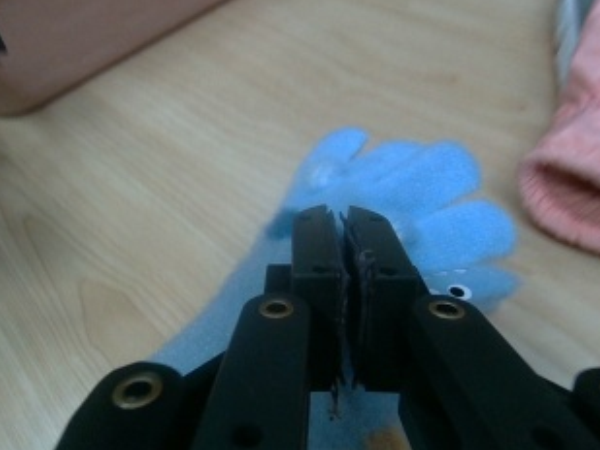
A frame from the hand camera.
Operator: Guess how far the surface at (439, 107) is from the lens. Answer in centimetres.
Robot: 23.6 centimetres
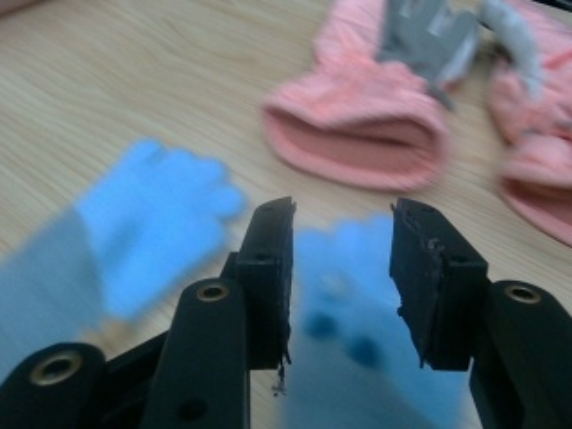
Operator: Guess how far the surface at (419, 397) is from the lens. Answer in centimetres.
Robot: 13.9 centimetres
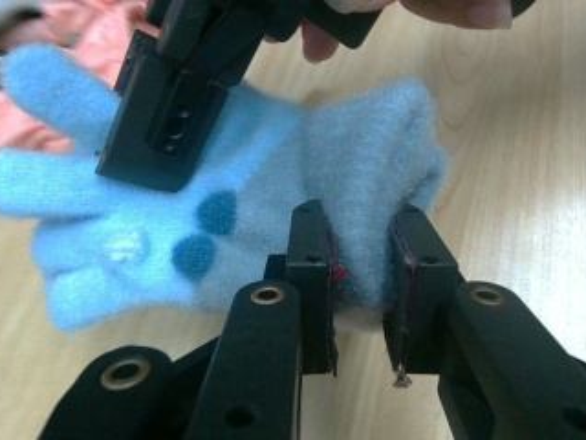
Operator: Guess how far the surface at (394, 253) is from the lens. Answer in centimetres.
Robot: 8.6 centimetres
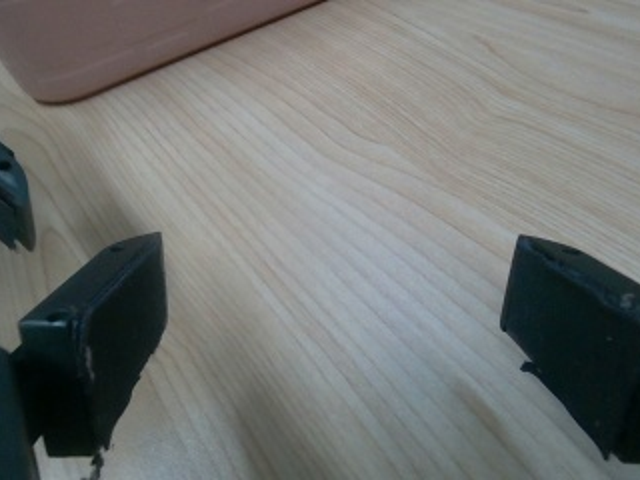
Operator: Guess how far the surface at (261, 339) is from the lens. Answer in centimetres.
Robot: 13.0 centimetres
